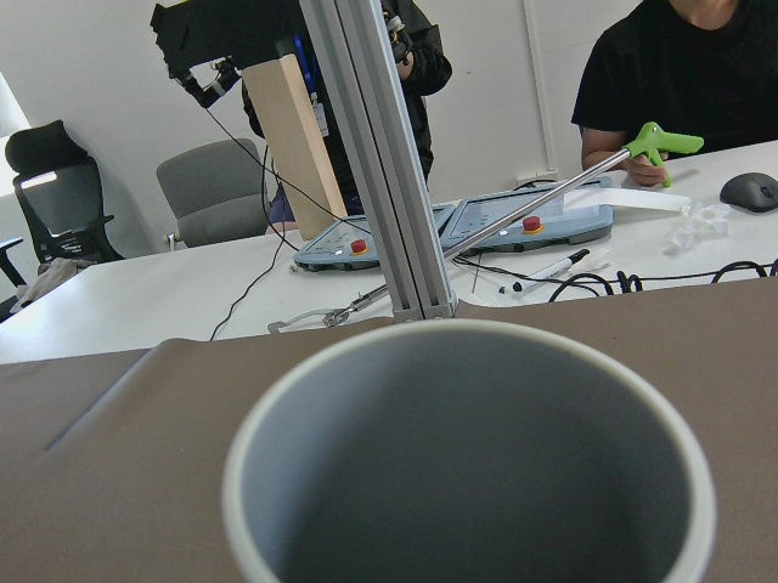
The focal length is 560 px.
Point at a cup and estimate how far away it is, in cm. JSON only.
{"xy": [450, 450], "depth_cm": 14.4}
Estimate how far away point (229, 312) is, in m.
1.057
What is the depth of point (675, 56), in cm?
118.9
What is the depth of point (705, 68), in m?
1.171
